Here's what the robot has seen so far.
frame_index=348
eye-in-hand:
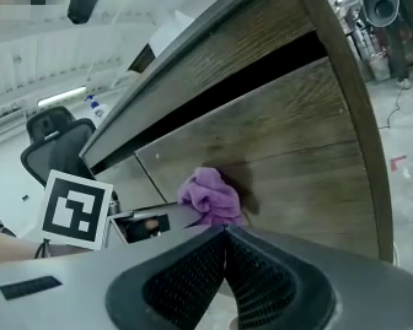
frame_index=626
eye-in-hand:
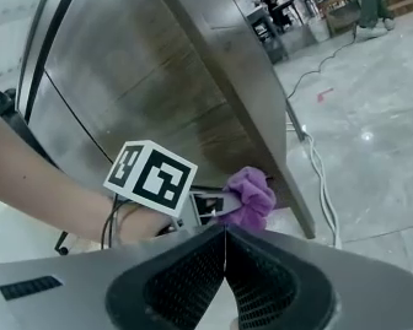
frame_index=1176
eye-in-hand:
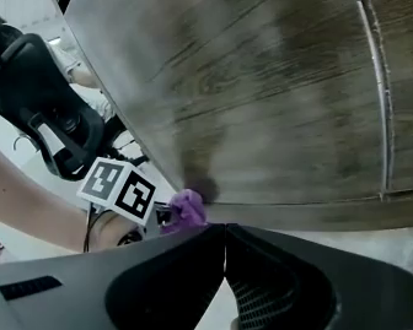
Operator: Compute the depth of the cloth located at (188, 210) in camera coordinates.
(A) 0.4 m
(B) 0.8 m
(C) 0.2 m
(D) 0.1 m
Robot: A
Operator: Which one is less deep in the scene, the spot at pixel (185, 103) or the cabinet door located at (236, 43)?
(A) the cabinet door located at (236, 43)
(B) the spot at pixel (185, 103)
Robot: A
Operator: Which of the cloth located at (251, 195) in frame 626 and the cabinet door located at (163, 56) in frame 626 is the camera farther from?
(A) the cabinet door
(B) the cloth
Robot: B
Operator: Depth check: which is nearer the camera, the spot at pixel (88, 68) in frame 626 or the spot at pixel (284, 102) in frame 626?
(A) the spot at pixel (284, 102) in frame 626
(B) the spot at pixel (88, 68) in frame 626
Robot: B
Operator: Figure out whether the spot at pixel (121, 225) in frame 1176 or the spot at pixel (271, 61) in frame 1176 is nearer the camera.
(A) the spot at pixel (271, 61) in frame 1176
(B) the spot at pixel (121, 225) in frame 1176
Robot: A
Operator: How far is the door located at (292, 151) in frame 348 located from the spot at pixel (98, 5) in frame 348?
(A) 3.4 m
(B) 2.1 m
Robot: A
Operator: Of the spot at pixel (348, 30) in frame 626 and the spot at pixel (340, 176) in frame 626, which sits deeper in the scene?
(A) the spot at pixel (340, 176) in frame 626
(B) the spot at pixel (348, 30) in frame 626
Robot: B
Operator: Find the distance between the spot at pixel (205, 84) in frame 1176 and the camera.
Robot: 0.2 m.
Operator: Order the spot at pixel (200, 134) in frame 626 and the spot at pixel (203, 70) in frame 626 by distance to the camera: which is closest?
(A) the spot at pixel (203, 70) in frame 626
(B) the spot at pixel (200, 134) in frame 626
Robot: A
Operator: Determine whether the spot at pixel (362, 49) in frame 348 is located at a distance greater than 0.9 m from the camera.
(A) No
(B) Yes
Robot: B
